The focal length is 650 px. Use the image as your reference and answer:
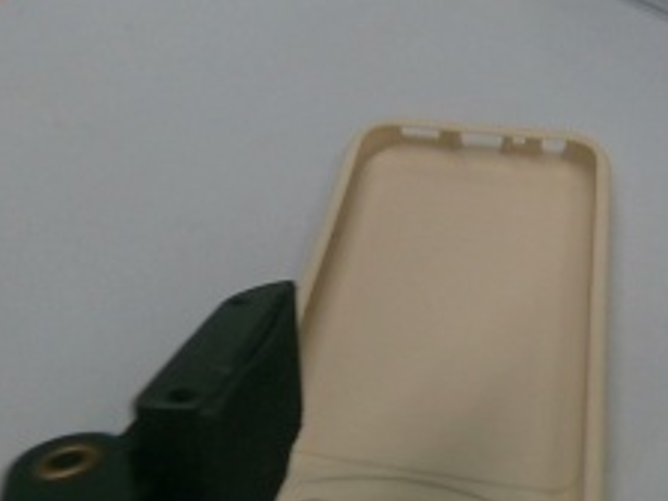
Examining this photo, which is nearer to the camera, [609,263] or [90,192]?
[609,263]

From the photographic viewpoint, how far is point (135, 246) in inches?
8.22

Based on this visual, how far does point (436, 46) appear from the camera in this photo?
0.813ft

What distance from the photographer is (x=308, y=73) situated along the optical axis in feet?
0.817

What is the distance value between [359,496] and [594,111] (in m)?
0.148

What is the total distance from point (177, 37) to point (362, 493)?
0.202 metres

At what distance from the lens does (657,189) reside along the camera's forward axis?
0.188m

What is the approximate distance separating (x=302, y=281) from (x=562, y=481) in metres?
0.088

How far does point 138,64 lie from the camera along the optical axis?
0.880 ft

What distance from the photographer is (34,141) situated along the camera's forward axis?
0.248 meters

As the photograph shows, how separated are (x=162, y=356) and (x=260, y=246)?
0.140 feet

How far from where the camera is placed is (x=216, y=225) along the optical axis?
0.684ft

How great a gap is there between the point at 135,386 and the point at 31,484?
112mm

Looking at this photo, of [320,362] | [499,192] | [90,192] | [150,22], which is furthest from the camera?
[150,22]

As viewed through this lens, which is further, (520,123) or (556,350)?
(520,123)

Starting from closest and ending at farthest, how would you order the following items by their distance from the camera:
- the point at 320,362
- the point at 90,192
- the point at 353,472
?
the point at 353,472, the point at 320,362, the point at 90,192

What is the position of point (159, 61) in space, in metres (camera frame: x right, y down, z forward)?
(-0.066, -0.073, 0.267)

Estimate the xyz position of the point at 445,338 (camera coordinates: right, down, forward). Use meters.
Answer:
(0.030, 0.023, 0.169)

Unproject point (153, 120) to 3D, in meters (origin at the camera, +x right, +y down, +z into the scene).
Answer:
(-0.063, -0.046, 0.245)

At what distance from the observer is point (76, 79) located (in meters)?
0.268

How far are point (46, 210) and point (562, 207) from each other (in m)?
0.164

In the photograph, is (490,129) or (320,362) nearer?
(320,362)

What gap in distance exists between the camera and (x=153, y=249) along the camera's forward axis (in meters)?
0.206
